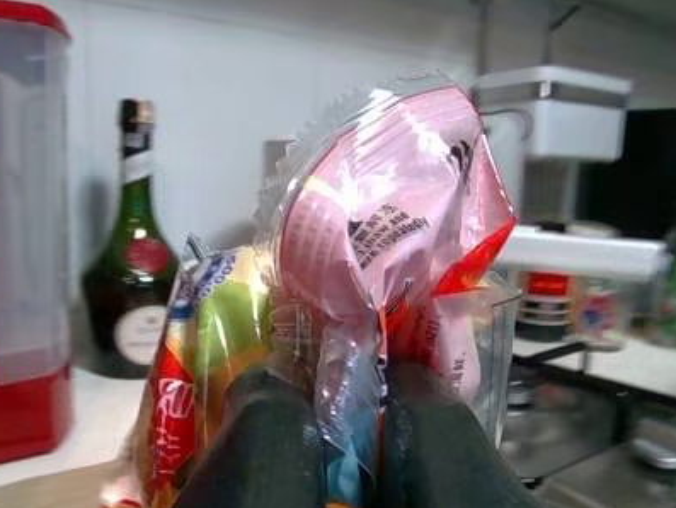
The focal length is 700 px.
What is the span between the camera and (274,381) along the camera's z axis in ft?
0.267

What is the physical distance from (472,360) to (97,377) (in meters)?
0.541

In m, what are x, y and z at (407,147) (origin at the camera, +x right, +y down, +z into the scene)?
(0.009, -0.014, 0.092)

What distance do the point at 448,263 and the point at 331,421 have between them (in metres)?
0.028

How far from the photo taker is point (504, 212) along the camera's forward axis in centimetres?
9.7

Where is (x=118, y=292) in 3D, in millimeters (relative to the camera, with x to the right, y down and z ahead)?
(-182, 32, 559)

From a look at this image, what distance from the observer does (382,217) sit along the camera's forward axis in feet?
0.282

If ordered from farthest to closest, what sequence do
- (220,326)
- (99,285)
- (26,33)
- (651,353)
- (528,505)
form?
(651,353), (99,285), (26,33), (220,326), (528,505)

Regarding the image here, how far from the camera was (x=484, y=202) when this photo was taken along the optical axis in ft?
0.316

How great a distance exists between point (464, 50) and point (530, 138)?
0.535 ft

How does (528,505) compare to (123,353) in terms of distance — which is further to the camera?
(123,353)

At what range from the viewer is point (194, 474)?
0.066 metres

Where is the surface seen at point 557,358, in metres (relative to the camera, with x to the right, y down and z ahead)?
(0.232, 0.112, 0.744)

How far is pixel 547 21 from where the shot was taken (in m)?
1.062

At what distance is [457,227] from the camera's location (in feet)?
0.306

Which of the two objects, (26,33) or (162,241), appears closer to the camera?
(26,33)

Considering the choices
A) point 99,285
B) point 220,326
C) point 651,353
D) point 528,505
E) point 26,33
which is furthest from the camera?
point 651,353

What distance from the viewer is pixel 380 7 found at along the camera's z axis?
883 millimetres

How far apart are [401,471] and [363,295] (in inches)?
0.85

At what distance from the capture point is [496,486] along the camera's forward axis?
0.215 ft

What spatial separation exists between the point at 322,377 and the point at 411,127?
0.035m

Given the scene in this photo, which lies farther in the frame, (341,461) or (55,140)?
(55,140)
